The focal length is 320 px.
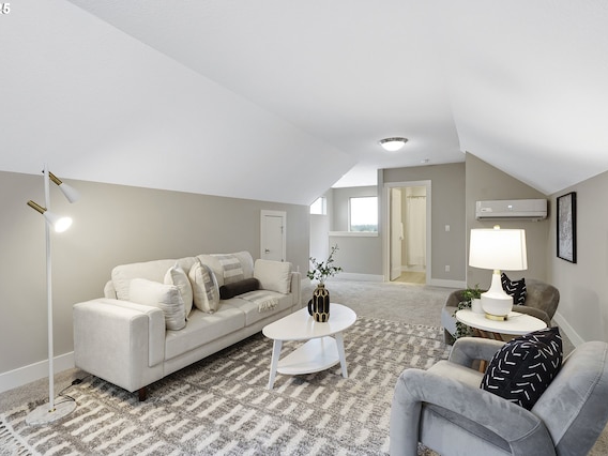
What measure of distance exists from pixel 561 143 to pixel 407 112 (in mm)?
1484

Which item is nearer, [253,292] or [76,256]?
[76,256]

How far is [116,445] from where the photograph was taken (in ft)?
5.91

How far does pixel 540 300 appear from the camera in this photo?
9.59 feet

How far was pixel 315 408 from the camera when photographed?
7.11 ft

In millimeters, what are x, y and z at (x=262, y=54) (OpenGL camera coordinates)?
(-296, 1247, -2303)

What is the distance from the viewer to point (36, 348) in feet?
8.52

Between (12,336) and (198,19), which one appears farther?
(12,336)

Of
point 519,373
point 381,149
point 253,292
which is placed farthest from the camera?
point 381,149

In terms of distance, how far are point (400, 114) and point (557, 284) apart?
9.84ft

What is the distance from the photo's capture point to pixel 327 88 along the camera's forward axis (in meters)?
2.90

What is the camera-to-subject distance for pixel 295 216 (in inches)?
248

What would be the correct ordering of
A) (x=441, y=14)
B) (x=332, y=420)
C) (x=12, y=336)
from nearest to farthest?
(x=441, y=14) → (x=332, y=420) → (x=12, y=336)

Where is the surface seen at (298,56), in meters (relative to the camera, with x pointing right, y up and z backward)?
(-0.04, 1.24, -2.33)

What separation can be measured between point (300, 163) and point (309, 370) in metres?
3.26

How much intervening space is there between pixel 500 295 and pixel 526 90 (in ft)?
4.45

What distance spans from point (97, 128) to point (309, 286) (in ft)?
15.6

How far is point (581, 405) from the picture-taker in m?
1.11

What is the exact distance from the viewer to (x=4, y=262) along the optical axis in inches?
95.2

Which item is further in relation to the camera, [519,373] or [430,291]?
[430,291]

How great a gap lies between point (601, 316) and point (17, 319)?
4.67 meters

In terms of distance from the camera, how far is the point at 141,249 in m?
3.45

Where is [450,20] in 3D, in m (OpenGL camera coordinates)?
(0.76, 1.08, -1.67)
